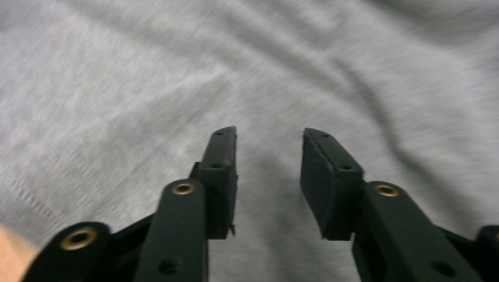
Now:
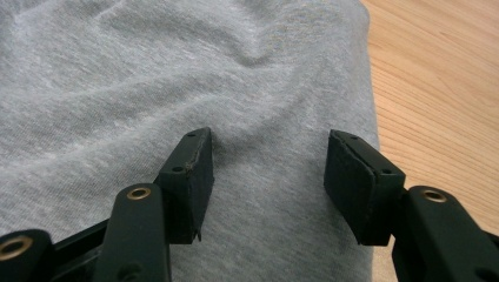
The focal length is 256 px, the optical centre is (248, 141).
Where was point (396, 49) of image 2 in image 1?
out of view
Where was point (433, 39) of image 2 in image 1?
out of view
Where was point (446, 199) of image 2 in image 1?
on the gripper
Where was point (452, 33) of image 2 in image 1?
out of view
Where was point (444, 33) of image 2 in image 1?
out of view
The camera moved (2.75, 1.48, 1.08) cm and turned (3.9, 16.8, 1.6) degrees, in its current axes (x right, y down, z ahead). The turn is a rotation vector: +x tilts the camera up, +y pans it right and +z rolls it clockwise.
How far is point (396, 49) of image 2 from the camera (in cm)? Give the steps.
Match in image 1: out of view, so can't triangulate
Depth ≈ 19.6 cm
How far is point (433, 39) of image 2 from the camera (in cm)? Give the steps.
Match in image 1: out of view, so can't triangulate
Depth ≈ 21.3 cm
